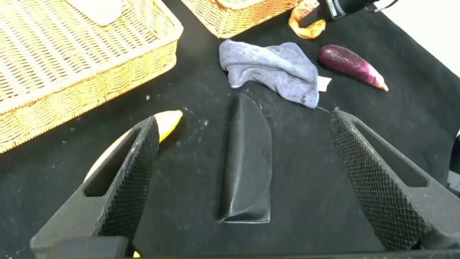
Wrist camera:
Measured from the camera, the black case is 29.5 centimeters away.
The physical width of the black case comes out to 6.1 centimeters.
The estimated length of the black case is 16.6 centimeters.
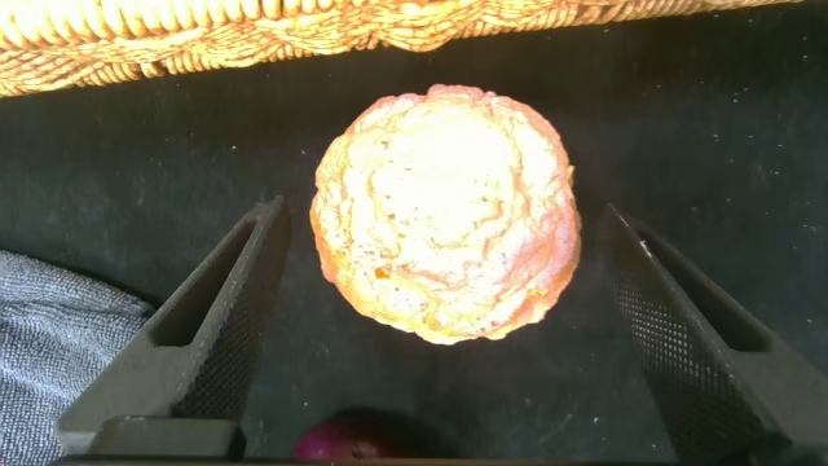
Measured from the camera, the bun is 9.2 centimeters away.
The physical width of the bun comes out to 6.6 centimeters.
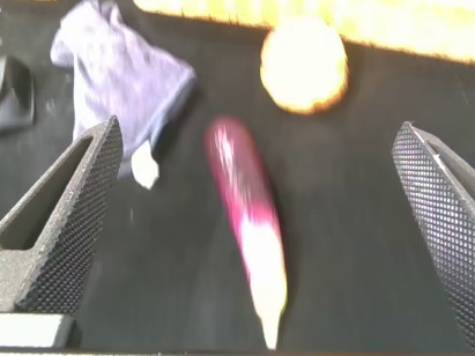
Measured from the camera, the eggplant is 27.9 centimeters away.
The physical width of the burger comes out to 7.5 centimeters.
